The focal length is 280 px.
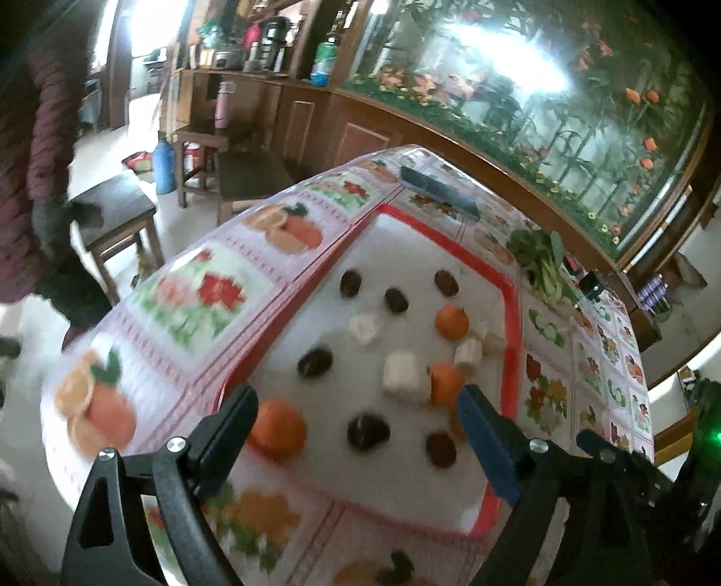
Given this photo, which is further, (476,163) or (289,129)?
(289,129)

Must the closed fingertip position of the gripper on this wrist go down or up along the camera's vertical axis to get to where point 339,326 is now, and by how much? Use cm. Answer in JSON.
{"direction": "up", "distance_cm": 2.2}

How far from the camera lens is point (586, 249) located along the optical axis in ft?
3.388

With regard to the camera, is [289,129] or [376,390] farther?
[289,129]

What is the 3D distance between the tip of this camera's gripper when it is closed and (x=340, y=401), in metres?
0.066

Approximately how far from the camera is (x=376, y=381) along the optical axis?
20.7 centimetres

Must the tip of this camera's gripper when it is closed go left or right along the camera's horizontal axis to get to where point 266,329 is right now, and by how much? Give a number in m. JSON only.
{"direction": "left", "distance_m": 0.058}

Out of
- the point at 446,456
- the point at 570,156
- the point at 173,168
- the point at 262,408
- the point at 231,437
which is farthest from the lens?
the point at 173,168

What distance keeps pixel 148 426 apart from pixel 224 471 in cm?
11.1

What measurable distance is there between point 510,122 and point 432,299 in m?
1.249

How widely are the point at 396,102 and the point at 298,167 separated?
64.4 centimetres

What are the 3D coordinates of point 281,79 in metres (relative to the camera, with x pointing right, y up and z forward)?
(-0.371, 1.158, 0.987)

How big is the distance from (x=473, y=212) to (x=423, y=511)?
469 mm

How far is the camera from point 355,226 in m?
0.269

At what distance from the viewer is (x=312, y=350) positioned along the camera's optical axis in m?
0.192

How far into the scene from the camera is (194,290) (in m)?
0.194

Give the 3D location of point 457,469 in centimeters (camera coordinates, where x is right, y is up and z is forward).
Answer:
(7.9, -12.4, 18.1)

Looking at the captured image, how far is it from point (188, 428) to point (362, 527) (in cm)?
13.0

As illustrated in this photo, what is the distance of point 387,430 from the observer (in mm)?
171

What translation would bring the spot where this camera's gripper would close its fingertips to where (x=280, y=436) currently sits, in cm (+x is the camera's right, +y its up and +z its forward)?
(-4.1, -3.4, 0.6)

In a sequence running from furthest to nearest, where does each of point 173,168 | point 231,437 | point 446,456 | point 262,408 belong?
point 173,168, point 446,456, point 262,408, point 231,437

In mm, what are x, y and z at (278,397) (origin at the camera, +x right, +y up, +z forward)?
(-52, -58, 176)

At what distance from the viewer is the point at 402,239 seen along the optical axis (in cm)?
32.8

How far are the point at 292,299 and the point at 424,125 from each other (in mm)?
1222

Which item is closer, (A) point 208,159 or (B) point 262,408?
(B) point 262,408

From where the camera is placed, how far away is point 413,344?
241 millimetres

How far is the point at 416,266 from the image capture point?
1.005 feet
